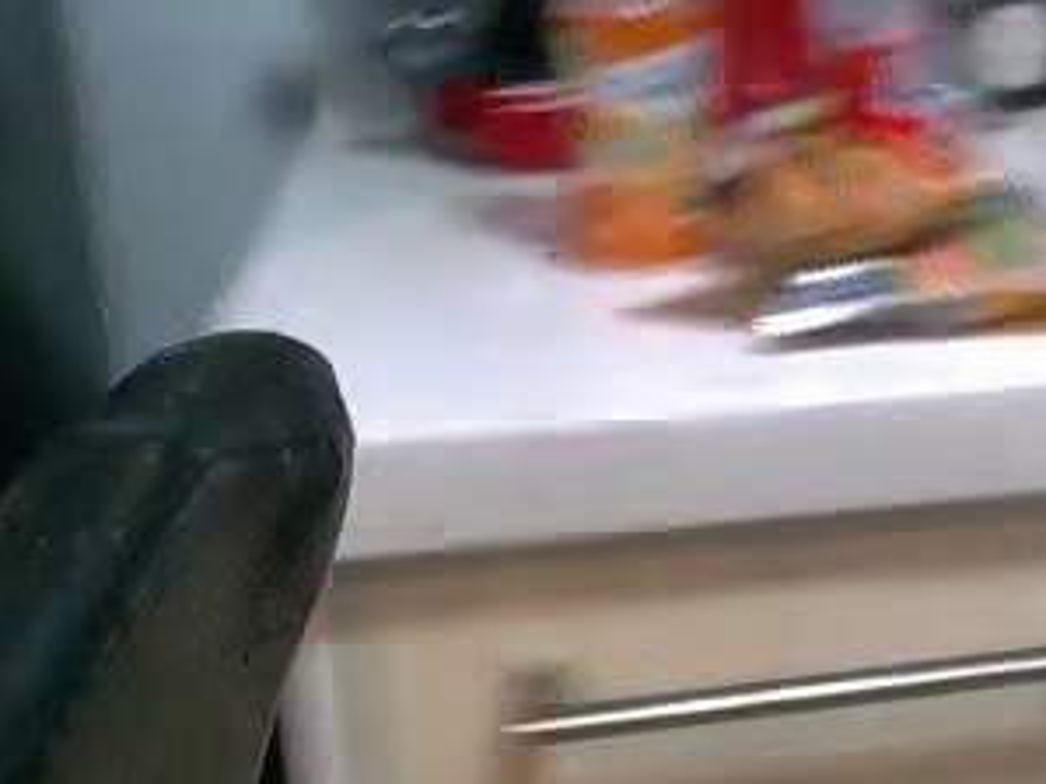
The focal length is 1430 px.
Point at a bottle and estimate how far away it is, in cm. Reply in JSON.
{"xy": [634, 22], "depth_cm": 49.6}
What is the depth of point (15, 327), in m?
0.790
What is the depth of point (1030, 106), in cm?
85.4
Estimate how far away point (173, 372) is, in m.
0.087
